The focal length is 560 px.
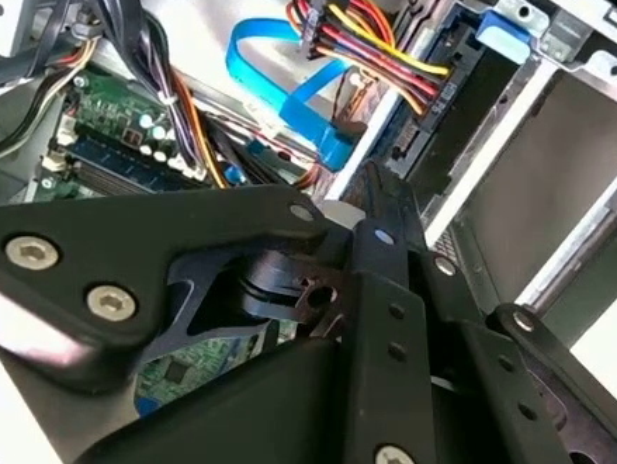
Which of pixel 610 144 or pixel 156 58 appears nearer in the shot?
pixel 610 144

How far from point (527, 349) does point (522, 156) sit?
8.64 inches

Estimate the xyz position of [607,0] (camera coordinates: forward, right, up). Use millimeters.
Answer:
(152, 85, 66)

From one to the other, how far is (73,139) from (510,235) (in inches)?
9.78

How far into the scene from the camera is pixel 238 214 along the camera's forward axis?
10.7cm

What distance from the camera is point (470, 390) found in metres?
0.092

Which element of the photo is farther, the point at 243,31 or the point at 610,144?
the point at 610,144

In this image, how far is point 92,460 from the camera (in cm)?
6.1

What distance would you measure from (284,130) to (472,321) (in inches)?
7.77

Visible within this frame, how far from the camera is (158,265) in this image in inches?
3.38

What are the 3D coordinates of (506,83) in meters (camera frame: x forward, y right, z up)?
(0.181, 0.066, 0.049)

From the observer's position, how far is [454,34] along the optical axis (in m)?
0.187

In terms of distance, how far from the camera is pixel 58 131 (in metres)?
0.334

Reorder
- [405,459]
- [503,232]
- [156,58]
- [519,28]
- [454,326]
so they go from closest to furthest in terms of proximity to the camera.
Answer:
[405,459]
[454,326]
[519,28]
[156,58]
[503,232]

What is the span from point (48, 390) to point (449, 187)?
0.517 feet

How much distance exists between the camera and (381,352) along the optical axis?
85mm

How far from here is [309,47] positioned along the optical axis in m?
0.181

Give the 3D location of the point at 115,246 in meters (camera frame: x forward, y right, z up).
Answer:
(0.085, -0.029, -0.002)

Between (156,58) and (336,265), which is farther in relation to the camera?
(156,58)

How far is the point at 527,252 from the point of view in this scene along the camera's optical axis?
256 mm

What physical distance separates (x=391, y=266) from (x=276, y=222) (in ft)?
0.088

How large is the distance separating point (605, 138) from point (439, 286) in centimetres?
15.5

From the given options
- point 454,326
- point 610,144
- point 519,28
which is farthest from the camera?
point 610,144
